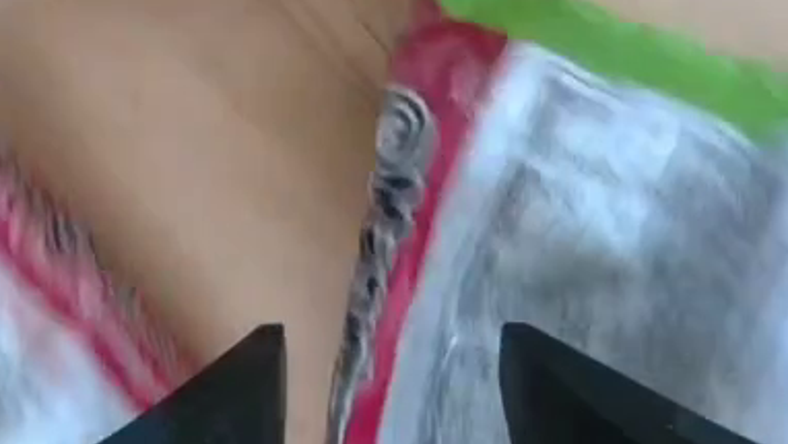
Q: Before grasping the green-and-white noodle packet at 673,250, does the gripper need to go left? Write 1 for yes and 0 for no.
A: 0
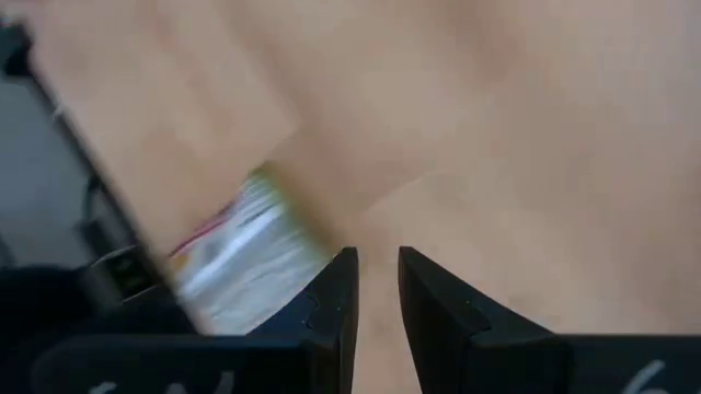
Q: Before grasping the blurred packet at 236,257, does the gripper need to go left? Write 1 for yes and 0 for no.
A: 1
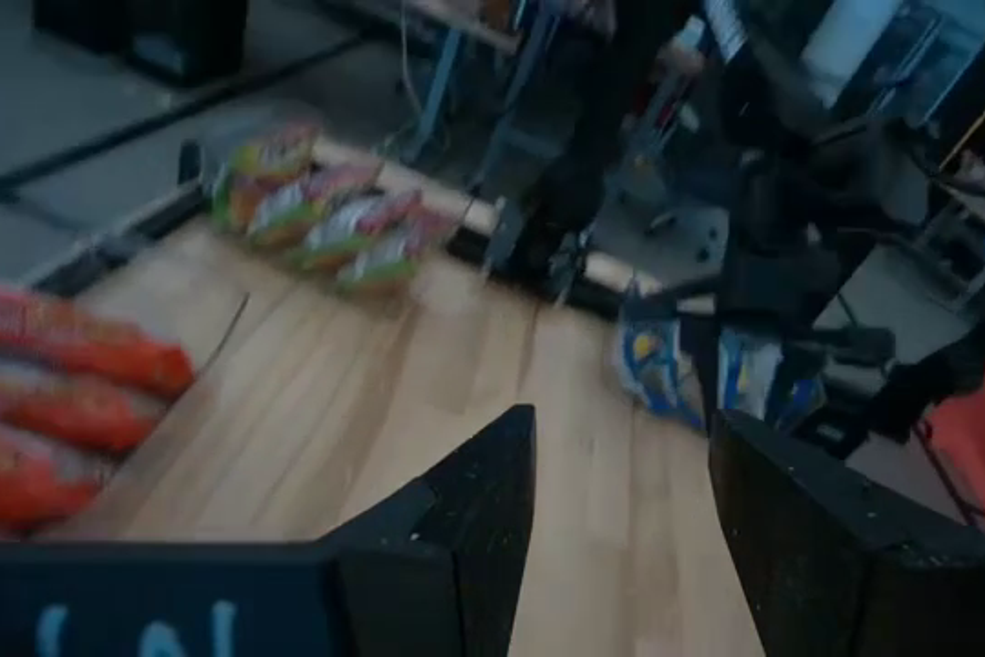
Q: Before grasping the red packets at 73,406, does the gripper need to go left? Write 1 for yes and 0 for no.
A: 1
